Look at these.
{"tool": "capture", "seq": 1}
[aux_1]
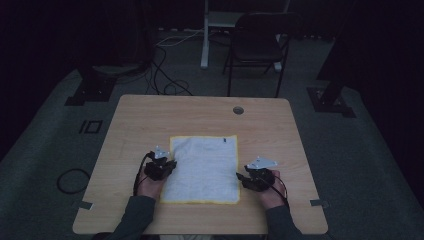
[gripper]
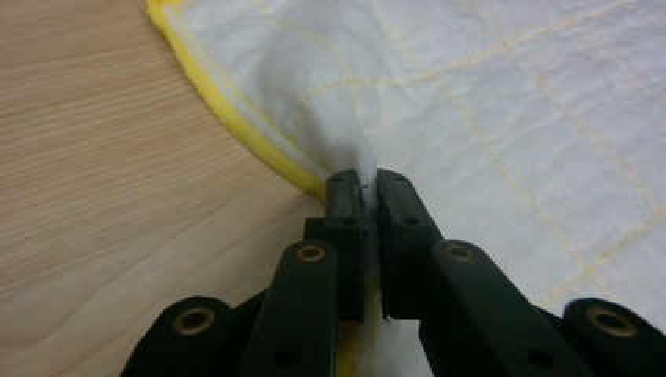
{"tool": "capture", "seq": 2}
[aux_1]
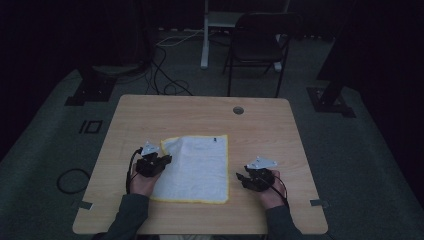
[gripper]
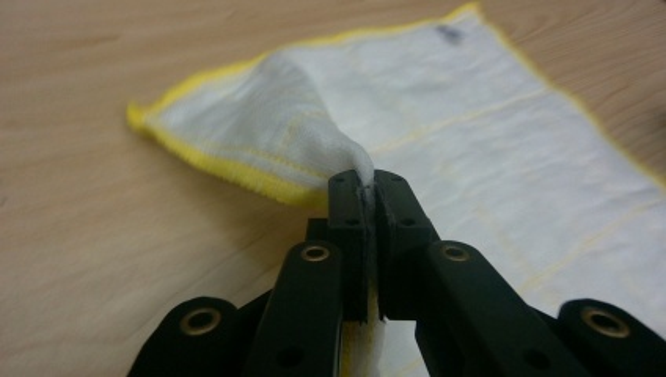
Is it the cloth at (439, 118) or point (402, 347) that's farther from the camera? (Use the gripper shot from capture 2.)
The cloth at (439, 118)
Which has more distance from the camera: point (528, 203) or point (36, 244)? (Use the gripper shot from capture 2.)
Point (528, 203)
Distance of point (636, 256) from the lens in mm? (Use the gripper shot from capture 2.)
Roughly 175 mm
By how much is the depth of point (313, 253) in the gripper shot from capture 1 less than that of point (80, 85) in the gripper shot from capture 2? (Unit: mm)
95 mm
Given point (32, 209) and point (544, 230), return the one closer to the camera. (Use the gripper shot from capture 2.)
Point (32, 209)
